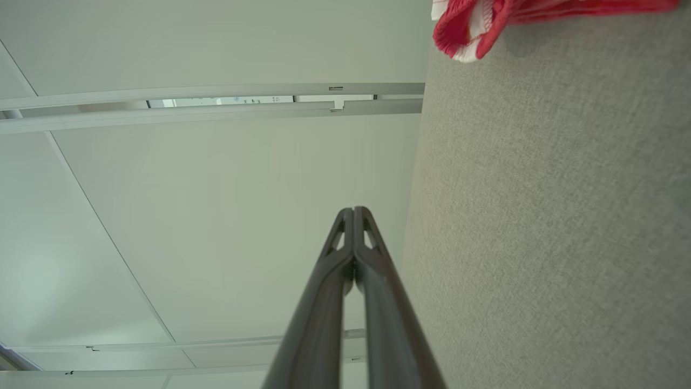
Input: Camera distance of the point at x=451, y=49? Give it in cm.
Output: 18.2cm.
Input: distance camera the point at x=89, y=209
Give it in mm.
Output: 802mm.
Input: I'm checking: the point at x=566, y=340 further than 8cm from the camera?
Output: Yes.
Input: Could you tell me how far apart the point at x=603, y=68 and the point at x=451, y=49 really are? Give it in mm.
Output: 89mm.
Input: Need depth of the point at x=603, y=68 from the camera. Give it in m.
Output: 0.120m.
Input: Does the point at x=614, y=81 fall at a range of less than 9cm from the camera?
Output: No.
